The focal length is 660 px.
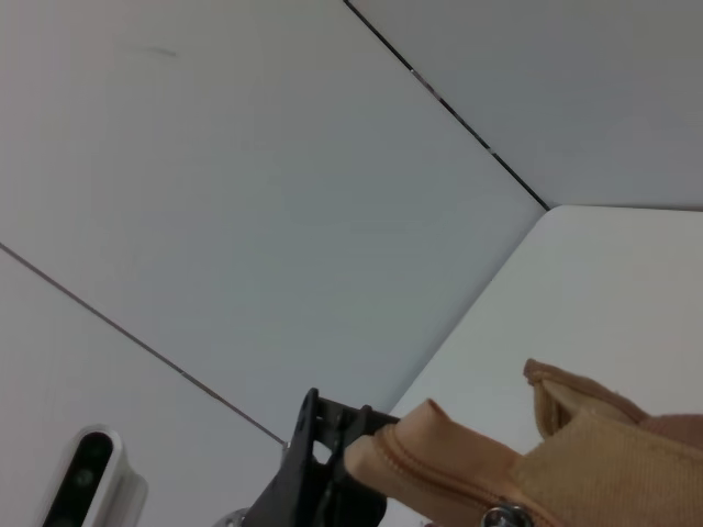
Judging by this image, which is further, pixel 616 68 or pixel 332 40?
pixel 332 40

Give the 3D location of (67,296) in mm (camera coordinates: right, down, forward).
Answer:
(-276, 30, 635)

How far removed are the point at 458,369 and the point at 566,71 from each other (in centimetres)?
31.7

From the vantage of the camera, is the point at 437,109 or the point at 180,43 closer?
the point at 180,43

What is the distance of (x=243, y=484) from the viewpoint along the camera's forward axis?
2.329ft

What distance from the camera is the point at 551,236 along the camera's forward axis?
73.0 centimetres

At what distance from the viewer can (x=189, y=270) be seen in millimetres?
669

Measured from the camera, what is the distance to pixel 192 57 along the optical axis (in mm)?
648

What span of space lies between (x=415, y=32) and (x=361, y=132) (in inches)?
4.49

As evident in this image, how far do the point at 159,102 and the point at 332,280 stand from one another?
0.818ft

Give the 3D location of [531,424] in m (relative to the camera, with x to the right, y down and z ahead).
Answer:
(0.145, 0.134, 0.564)

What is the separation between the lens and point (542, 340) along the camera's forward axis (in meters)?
0.62

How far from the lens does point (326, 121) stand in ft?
2.29

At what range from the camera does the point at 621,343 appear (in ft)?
1.77

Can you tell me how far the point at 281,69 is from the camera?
0.68 meters

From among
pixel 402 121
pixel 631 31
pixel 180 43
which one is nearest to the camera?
pixel 631 31

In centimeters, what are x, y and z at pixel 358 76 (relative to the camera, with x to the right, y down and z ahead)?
(0.0, -20.0, 70.5)

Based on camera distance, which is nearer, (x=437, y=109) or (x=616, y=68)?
(x=616, y=68)

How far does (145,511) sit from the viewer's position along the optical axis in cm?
68.1

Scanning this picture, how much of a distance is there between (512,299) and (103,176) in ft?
1.41

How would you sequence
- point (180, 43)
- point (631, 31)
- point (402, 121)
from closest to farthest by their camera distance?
point (631, 31)
point (180, 43)
point (402, 121)

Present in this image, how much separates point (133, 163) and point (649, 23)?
0.46m

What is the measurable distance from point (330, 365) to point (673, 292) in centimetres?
35.6
